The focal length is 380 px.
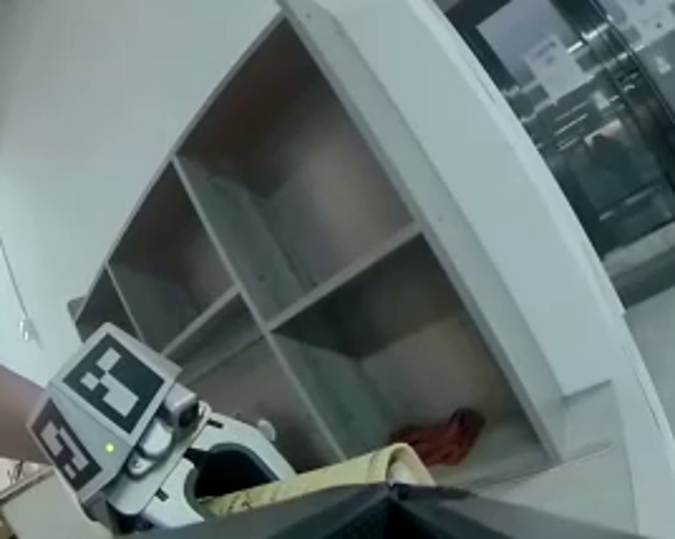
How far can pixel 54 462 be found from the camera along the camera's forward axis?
0.196m

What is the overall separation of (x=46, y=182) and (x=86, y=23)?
1.813 feet

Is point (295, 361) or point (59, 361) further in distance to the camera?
point (59, 361)

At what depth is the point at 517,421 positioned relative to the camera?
17.16 inches

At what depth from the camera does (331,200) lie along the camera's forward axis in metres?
0.547

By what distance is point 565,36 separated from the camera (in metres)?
2.359

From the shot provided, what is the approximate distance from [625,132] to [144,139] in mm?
3041

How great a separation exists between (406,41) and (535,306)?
0.376 metres

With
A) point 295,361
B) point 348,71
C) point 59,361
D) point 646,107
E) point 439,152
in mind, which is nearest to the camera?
point 348,71

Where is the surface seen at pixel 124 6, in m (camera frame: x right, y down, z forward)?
(-0.513, -0.618, 0.760)

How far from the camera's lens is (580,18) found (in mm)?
2267

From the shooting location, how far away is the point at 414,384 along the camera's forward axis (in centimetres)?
53.7

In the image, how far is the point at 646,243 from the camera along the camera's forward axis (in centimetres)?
216.8

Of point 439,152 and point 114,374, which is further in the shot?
point 439,152

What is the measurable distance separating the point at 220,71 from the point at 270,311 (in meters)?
0.435

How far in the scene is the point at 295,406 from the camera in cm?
68.2

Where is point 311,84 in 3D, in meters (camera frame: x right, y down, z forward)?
(-0.042, -0.264, 0.520)

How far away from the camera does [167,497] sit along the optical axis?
0.215m

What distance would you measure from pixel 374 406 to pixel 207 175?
1.402 ft

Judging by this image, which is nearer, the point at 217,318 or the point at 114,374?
the point at 114,374

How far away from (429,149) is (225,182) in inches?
12.05

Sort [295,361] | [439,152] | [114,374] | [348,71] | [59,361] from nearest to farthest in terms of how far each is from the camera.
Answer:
1. [114,374]
2. [348,71]
3. [439,152]
4. [295,361]
5. [59,361]

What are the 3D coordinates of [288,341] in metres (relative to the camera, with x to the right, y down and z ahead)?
(-0.067, 0.096, 0.504)
